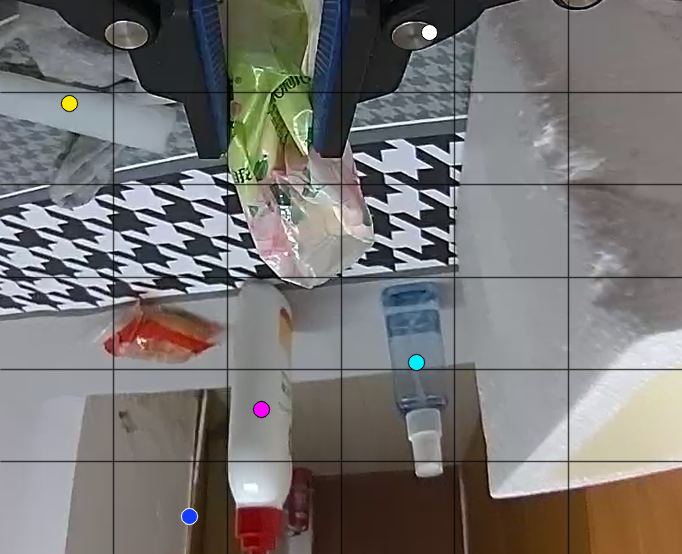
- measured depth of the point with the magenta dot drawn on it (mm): 324
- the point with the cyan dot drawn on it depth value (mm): 360
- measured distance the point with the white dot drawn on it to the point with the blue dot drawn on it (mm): 2162
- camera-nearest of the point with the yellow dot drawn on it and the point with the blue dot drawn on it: point with the yellow dot drawn on it
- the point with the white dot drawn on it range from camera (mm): 77
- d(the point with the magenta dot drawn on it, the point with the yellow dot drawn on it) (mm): 203
